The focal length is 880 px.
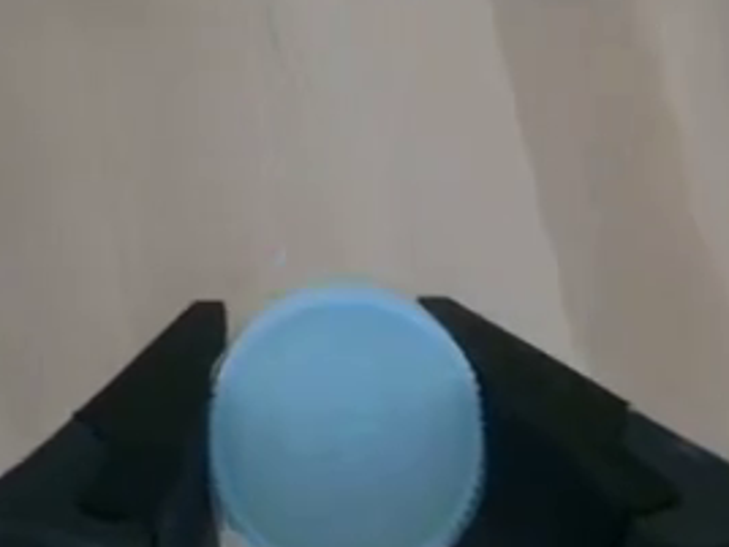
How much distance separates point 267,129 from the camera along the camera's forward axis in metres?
0.298

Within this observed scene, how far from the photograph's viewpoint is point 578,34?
30.7cm

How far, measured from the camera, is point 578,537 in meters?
0.070

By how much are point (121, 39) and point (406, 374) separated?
246 millimetres

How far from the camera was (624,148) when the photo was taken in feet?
1.009

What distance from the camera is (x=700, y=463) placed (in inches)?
2.76

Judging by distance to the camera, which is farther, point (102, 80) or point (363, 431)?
point (102, 80)

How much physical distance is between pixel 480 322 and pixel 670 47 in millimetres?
243

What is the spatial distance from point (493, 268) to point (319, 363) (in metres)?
0.225

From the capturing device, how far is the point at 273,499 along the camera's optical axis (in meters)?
0.081

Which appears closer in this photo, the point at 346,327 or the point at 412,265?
the point at 346,327

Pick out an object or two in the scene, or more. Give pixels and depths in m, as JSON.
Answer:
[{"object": "white-capped medicine bottle", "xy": [344, 436], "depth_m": 0.083}]

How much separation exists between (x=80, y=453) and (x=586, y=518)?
0.037m

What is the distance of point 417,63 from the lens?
0.303 metres

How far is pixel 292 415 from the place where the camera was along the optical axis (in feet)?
0.268

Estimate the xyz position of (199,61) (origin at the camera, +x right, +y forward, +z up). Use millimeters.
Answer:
(-57, 297, 74)

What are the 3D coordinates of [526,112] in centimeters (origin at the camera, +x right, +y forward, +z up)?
(5.4, 30.5, 5.5)
